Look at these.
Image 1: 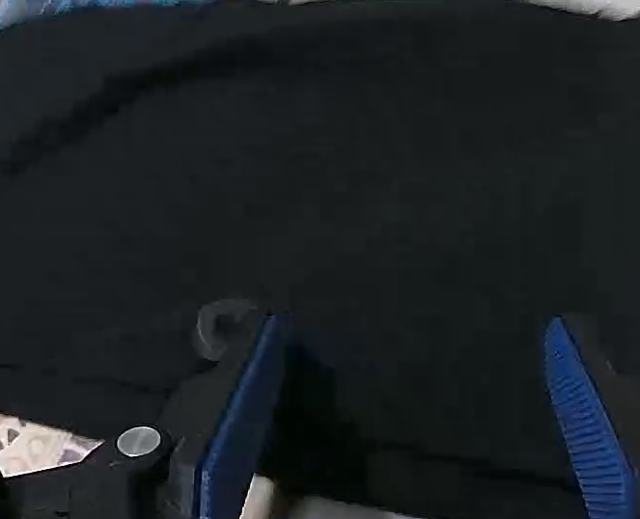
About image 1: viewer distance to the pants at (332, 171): 18.4 cm
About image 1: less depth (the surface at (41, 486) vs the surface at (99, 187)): The surface at (41, 486)
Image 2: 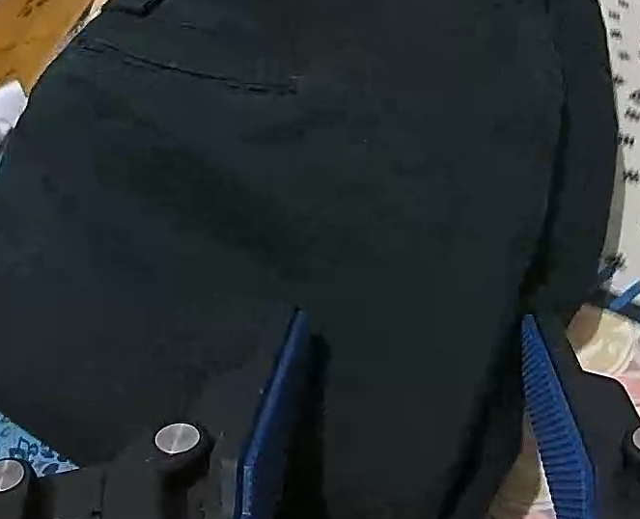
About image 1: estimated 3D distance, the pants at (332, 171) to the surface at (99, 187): 8.2 cm
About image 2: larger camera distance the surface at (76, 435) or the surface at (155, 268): The surface at (155, 268)
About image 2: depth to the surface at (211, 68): 19.1 cm
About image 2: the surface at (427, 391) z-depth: 11.5 cm
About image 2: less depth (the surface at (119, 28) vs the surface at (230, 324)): The surface at (230, 324)
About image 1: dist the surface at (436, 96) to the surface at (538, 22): 5.6 cm
